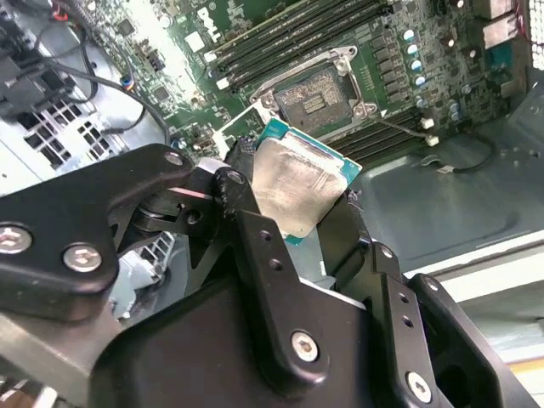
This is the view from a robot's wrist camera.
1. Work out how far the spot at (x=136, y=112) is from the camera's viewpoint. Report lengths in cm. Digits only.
33.4
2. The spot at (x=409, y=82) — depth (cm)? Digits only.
29.9
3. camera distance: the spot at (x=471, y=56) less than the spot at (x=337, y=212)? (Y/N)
N
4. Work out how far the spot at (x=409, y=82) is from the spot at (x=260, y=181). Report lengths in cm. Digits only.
22.4
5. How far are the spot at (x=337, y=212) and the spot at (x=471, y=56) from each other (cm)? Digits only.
22.5
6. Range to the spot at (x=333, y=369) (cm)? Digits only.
6.9
